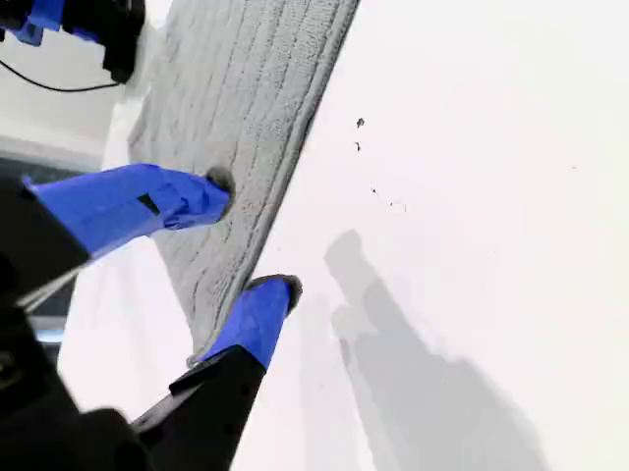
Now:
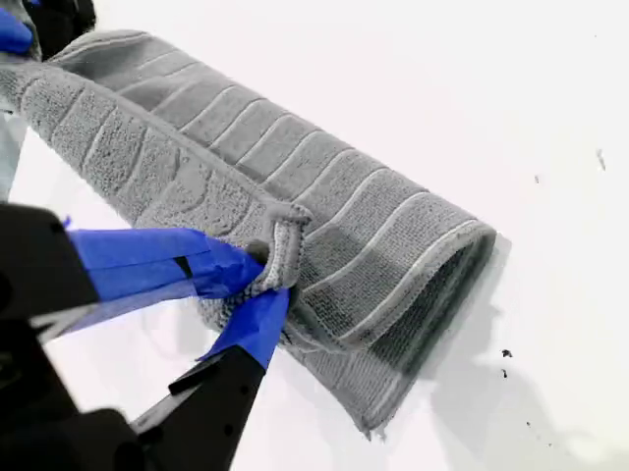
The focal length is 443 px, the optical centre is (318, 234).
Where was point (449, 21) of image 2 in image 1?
out of view
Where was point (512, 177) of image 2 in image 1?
out of view
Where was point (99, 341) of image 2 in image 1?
[110, 288]
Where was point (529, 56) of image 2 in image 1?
out of view
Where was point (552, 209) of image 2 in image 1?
out of view
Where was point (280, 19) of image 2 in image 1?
out of view
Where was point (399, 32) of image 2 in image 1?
out of view
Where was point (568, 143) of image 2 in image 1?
out of view
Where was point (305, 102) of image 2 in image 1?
out of view
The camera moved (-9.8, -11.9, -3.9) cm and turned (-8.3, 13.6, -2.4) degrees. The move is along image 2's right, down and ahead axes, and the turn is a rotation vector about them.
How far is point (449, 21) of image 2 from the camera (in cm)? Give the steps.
Match in image 1: out of view, so can't triangulate
Estimated depth: about 21.4 cm
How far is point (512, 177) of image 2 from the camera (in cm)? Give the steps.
Match in image 1: out of view, so can't triangulate
Estimated depth: about 18.8 cm
